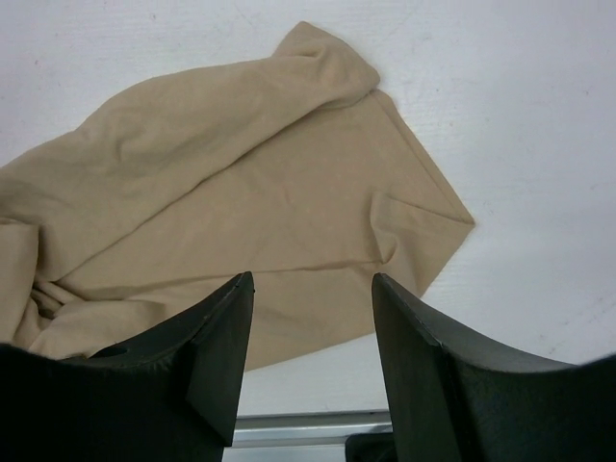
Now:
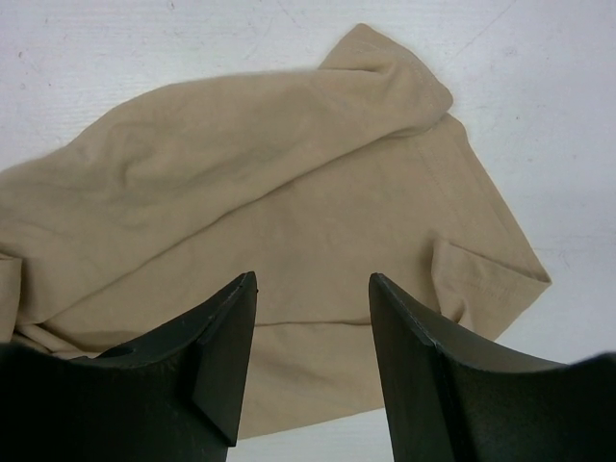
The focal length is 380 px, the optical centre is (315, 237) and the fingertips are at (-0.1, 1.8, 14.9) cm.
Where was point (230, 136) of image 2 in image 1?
[201, 114]
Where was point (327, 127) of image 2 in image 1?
[275, 101]
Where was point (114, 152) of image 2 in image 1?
[110, 132]
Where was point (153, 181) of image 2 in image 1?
[142, 155]
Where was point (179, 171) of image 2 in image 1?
[162, 145]
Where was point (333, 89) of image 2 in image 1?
[278, 72]
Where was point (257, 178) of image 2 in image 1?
[225, 149]
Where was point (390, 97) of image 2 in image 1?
[323, 75]
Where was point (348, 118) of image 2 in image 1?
[290, 93]
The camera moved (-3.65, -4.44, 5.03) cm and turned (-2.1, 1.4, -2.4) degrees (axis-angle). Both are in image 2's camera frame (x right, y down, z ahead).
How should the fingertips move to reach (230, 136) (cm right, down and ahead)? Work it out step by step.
Match in image 1: (201, 114)
Lens distortion: small
Corrected for the turn = (201, 114) rotated by (2.1, -1.4, 2.4) degrees = (195, 92)
Shift in y = 92 - 136 = -44 px
Pixels from centre = 92 - 237 = -145 px
Depth = (focal length · move down - pixels from centre · move ahead) / shift = (380 · (-4.44) - (-145) · 5.03) / (-44) = (-1687.2 - (-729.35)) / (-44) = -957.85 / (-44) = 21.8 cm
Right of the camera = (x - centre x) · depth / focal length = (230 - 315) · 21.8 / 380 = -4.9 cm
Down from the camera = (y - centre y) · depth / focal length = (136 - 237) · 21.8 / 380 = -5.8 cm
Offset = (right, down, depth) - fingertips = (-4.9, -5.8, 21.8) - (-0.1, 1.8, 14.9) = (-4.8, -7.6, 6.9) cm
Between the fingers? no
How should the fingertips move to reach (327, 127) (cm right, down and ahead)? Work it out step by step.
Match in image 1: (275, 101)
Lens distortion: small
Corrected for the turn = (275, 101) rotated by (2.1, -1.4, 2.4) degrees = (271, 83)
Shift in x = 271 - 327 = -56 px
Pixels from centre = 271 - 315 = -44 px
Depth = (focal length · move right - pixels from centre · move ahead) / shift = (380 · (-3.65) - (-44) · 5.03) / (-56) = (-1387 - (-221.32)) / (-56) = -1165.68 / (-56) = 20.8 cm
Right of the camera = (x - centre x) · depth / focal length = (327 - 315) · 20.8 / 380 = 0.7 cm
Down from the camera = (y - centre y) · depth / focal length = (127 - 237) · 20.8 / 380 = -6.0 cm
Offset = (right, down, depth) - fingertips = (0.7, -6.0, 20.8) - (-0.1, 1.8, 14.9) = (0.8, -7.8, 5.9) cm
Between the fingers? no
